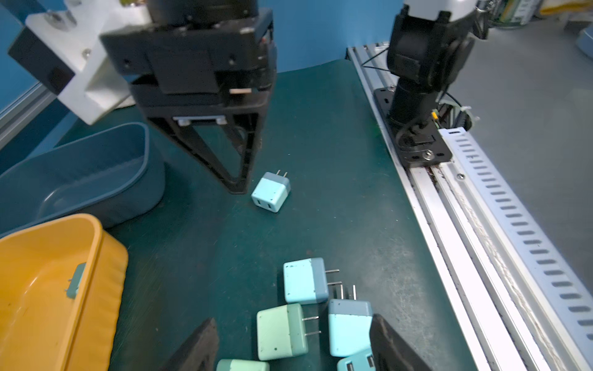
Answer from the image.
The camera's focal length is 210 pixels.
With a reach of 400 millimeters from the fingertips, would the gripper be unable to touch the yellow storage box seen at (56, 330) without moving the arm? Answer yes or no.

no

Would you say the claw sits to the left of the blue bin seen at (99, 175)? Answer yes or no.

no

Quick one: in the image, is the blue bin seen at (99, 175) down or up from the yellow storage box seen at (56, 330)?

up

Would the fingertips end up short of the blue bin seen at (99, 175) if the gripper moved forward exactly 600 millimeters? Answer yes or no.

no

